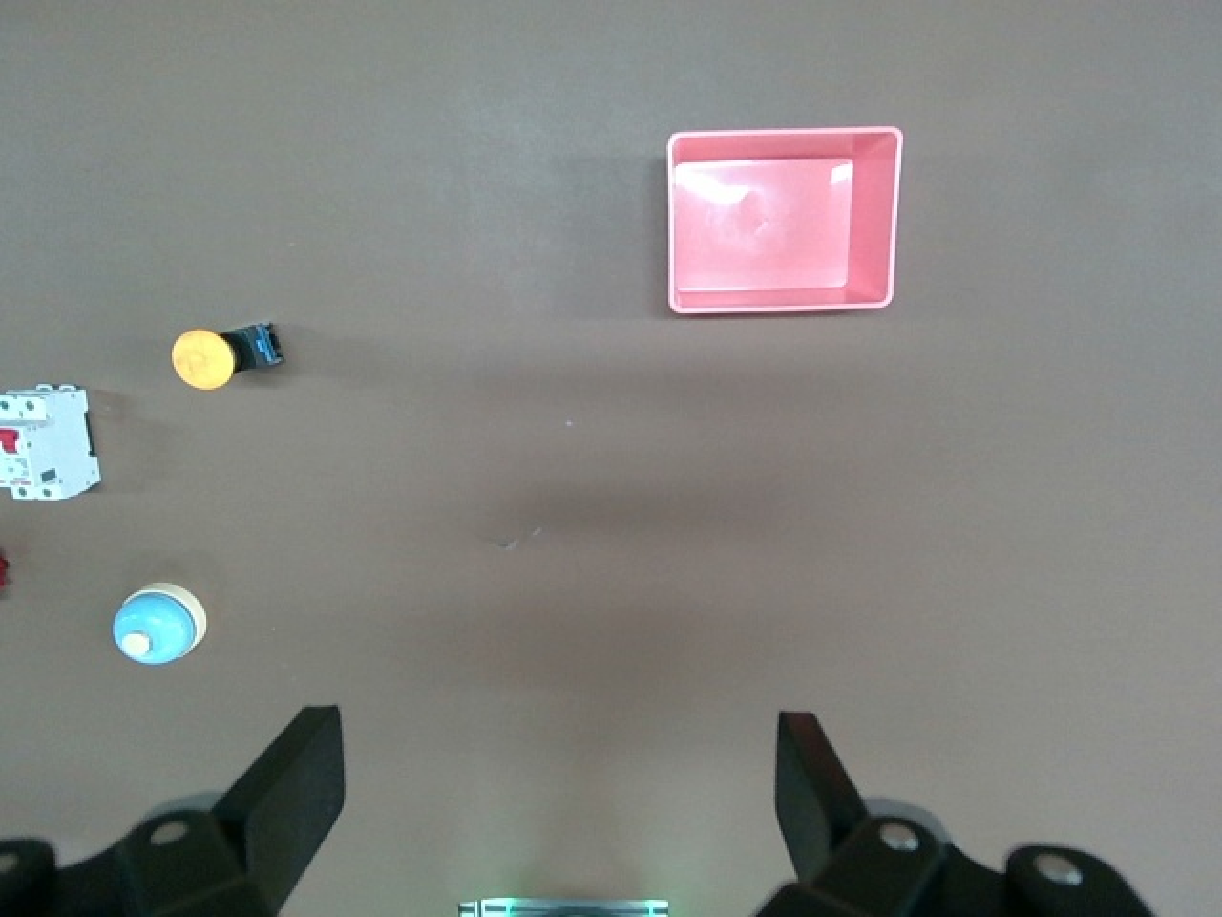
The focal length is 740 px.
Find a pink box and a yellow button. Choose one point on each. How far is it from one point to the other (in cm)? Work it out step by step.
Pink box: at (783, 214), depth ~ 52.7 cm
Yellow button: at (205, 362), depth ~ 47.4 cm
Gap across the image ~ 40.1 cm
Depth gap = 52.7 - 47.4 = 5.3 cm
Straight-line distance = sqrt(gap across the image**2 + depth gap**2) = sqrt(40.1**2 + 5.3**2) = 40.4 cm
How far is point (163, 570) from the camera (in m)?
0.60
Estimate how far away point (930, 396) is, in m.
0.56
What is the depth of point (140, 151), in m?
0.51
